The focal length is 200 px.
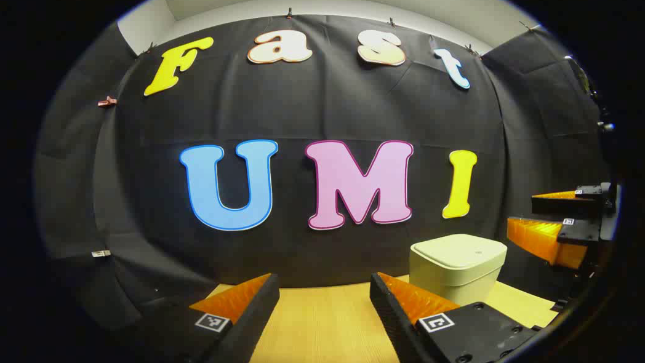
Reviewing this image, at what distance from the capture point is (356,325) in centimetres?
41.7

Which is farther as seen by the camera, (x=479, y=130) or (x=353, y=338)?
(x=479, y=130)

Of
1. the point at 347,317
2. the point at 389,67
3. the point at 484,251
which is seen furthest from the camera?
the point at 389,67

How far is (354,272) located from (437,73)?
0.99 m

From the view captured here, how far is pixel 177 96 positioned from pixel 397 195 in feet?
2.92

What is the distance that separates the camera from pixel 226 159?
1.801 ft

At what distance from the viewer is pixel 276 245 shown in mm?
589

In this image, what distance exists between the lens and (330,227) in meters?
0.59

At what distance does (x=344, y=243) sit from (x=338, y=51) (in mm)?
777

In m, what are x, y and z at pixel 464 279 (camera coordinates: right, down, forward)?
(0.266, 0.202, 0.252)

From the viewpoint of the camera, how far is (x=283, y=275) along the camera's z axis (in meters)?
0.61

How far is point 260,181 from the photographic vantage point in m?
0.56

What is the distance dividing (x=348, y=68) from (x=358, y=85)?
8.9 cm

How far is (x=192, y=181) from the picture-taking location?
1.748ft

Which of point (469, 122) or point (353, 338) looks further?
point (469, 122)

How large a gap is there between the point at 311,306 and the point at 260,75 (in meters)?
0.90

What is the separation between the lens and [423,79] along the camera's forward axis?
62.0 cm

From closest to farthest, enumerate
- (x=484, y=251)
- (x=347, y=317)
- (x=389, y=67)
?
(x=484, y=251) → (x=347, y=317) → (x=389, y=67)

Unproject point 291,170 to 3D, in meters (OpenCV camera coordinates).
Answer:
(-0.092, -0.039, 0.577)

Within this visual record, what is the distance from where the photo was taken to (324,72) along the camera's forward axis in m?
0.58

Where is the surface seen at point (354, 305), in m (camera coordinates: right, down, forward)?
(0.106, 0.466, 0.528)

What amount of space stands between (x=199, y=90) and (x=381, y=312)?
2.606 feet

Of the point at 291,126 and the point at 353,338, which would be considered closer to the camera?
the point at 353,338
